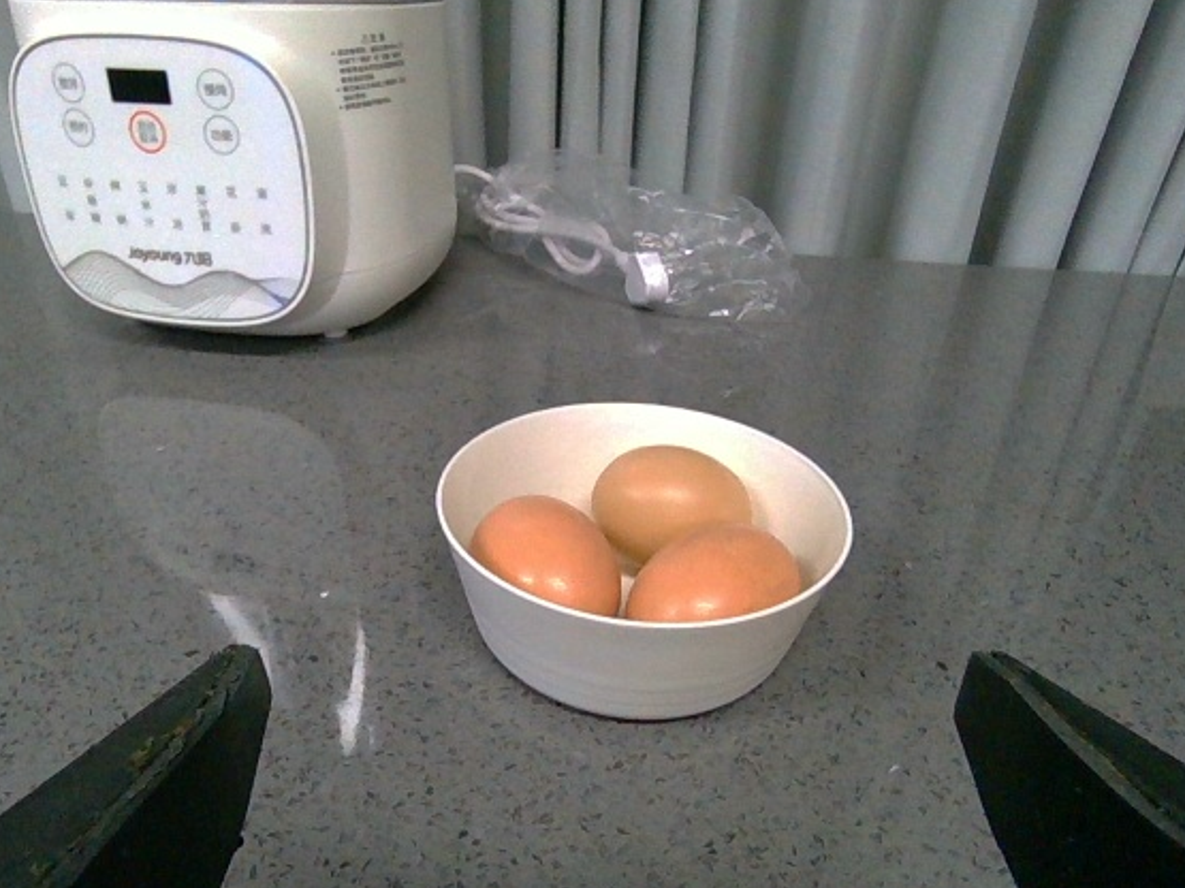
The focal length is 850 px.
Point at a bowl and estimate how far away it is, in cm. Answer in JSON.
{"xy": [601, 664], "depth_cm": 21.8}
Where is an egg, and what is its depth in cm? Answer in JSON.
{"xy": [534, 541], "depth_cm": 23.9}
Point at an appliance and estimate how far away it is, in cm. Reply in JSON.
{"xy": [235, 120], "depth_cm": 37.7}
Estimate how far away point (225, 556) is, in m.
0.301
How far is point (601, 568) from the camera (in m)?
0.238
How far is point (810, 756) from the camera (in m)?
0.228
